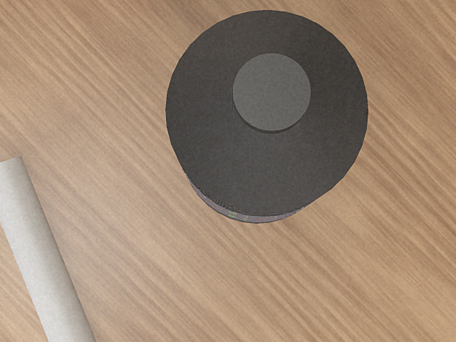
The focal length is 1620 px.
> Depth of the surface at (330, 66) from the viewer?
It's about 676 millimeters away.
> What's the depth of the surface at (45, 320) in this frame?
I'd estimate 905 millimeters.
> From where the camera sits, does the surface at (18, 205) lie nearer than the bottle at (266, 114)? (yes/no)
No
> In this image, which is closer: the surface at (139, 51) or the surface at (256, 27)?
Should be the surface at (256, 27).
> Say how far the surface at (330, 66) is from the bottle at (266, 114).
I'd say 65 millimeters.
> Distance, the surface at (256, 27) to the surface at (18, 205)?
About 269 millimeters apart.
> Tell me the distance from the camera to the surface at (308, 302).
The depth is 927 millimeters.
